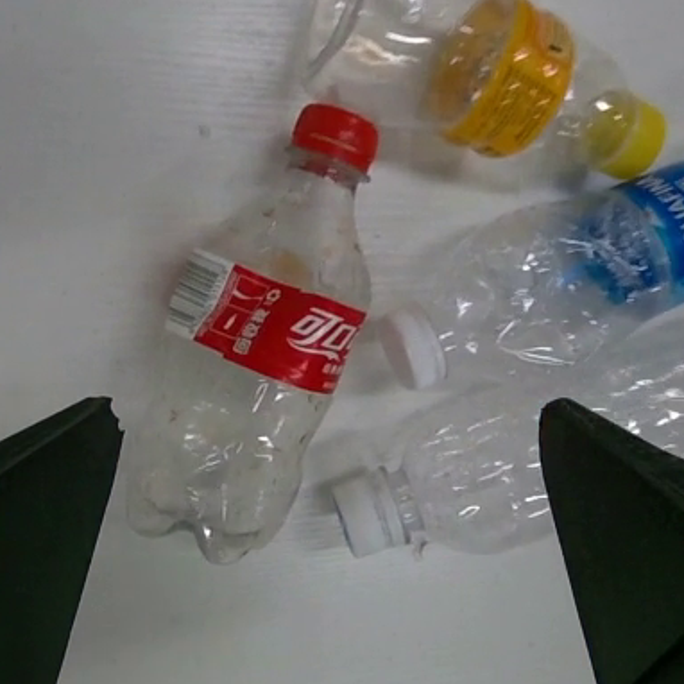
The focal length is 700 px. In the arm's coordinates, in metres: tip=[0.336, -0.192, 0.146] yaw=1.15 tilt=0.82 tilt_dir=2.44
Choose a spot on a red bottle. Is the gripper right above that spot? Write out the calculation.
Red bottle: at (264, 380)
Spot straight below the gripper: (265, 360)
Error right in the image ≈ 0.000 m
Error up in the image ≈ -0.007 m
Image right, in the arm's axes = (cos(yaw), sin(yaw)) = (cos(1.15), sin(1.15)) = (0.408, 0.913)
Image up, in the arm's axes = (-sin(yaw), cos(yaw)) = (-0.913, 0.408)
Move = error right × image right + error up × image up = 0.000 × (0.408, 0.913) + (-0.007) × (-0.913, 0.408) = (0.006, -0.003) m
Target = tip + move = (0.336, -0.192) + (0.006, -0.003) = (0.342, -0.195) m
Distance to move = √(0.006² + (-0.003)²) = 0.007 m
Lined up (within 0.02 m)? 0.007 < 0.02, so yes
